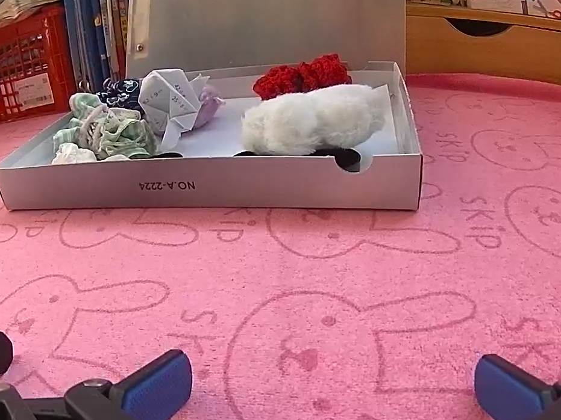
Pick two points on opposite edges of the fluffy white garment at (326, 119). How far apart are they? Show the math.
Actual size ≈ 9.5 cm
Edges: (242, 133), (388, 109)
Apparent size = √((388 - 242)² + (133 - 109)²) = 148 px
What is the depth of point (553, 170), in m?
0.297
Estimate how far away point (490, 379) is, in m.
0.122
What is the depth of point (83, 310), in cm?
18.7
